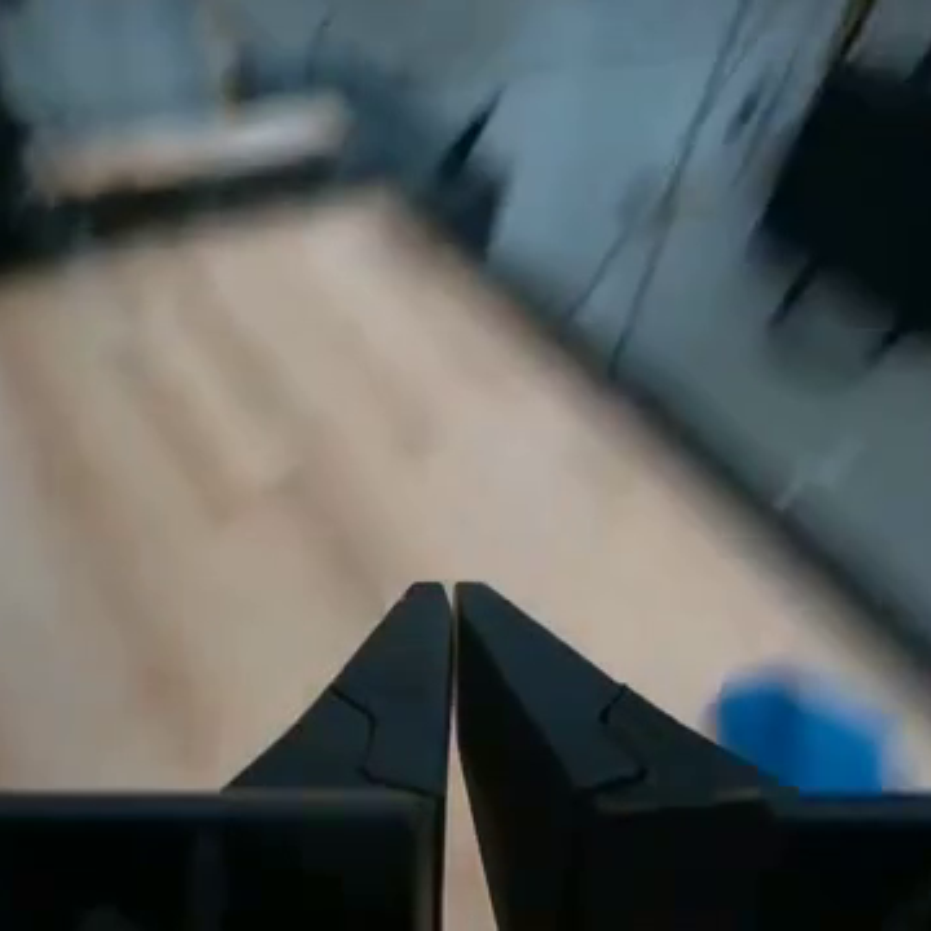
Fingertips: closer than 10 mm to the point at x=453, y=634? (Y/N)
N
